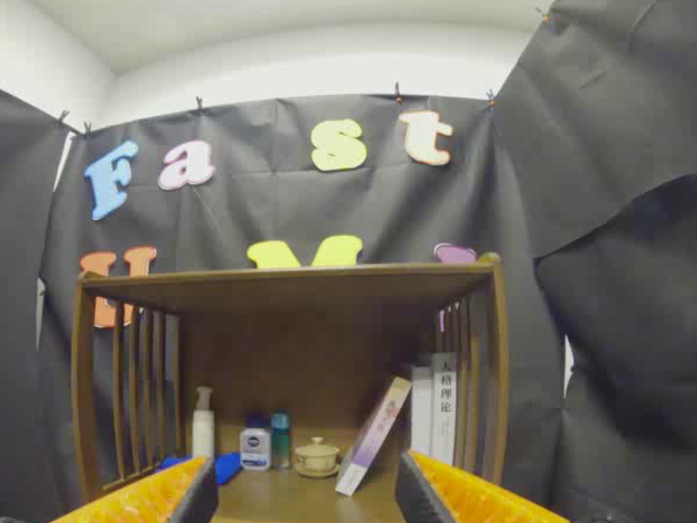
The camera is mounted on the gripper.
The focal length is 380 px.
Query: How far back from the lens is the spot at x=369, y=53? Measure in m.
Result: Approx. 1.91 m
Query: distance camera the spot at x=339, y=520
Measure in m.
Result: Approx. 0.40 m
Query: What depth does the camera see the spot at x=414, y=231 at? Measure in m.
Result: Approx. 1.19 m
Query: Range to the spot at x=333, y=191? Measure in m.
Result: Approx. 1.26 m
